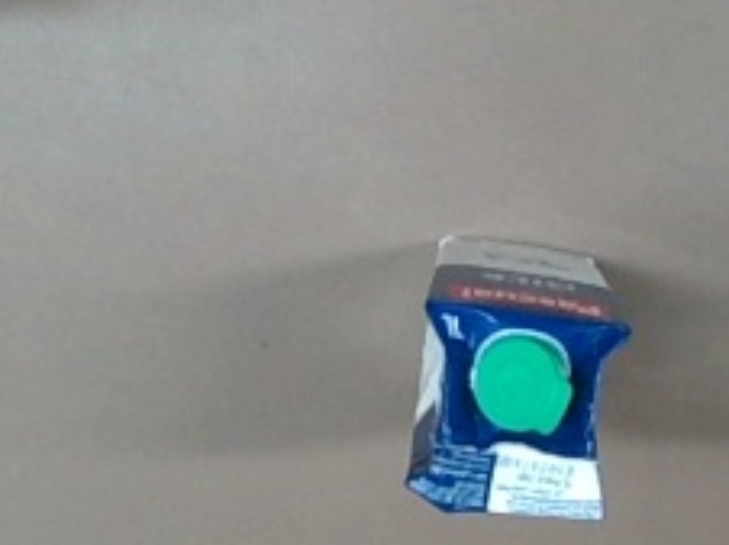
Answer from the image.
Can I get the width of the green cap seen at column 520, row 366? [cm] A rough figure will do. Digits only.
3
